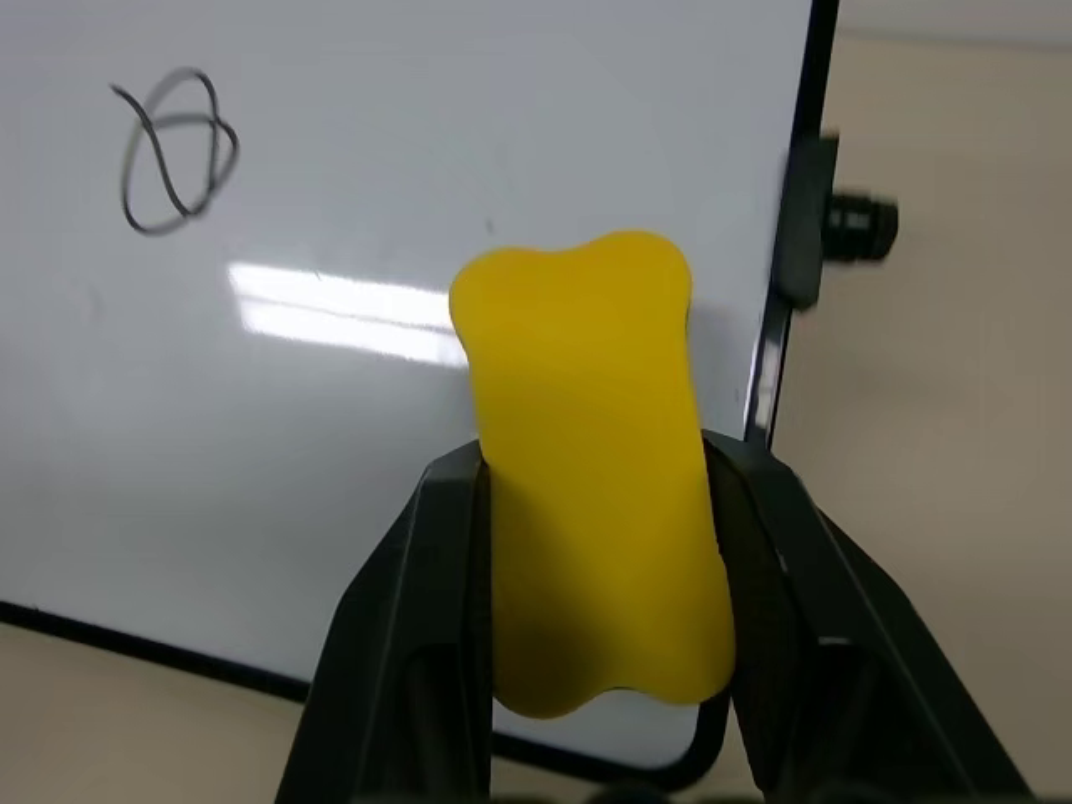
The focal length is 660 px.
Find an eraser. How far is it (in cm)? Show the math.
Location: (593, 476)
Edges: (566, 248), (617, 689)
Size in the image = √((617 − 566)² + (689 − 248)²) = 444 px
Physical size ≈ 6.2 cm
Depth = focal length × physical size ÷ size in the image = 660 × 6.2 ÷ 444 = 9.2 cm
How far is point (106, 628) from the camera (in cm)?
14.2
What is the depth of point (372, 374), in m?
0.140
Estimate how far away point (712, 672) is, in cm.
8.0
